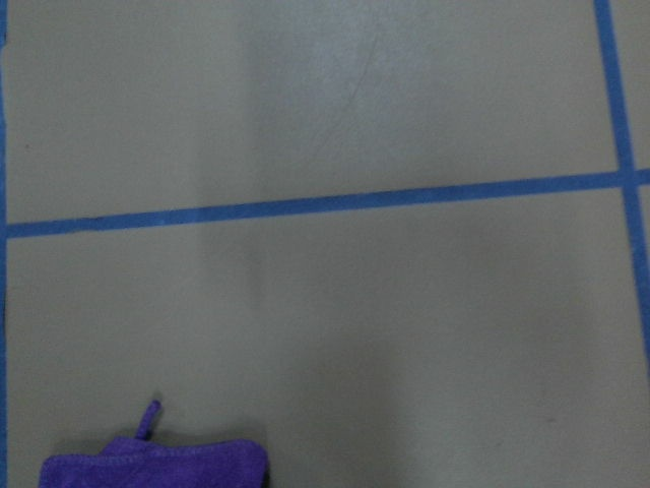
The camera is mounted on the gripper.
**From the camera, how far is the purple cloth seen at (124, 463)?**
27.8 cm

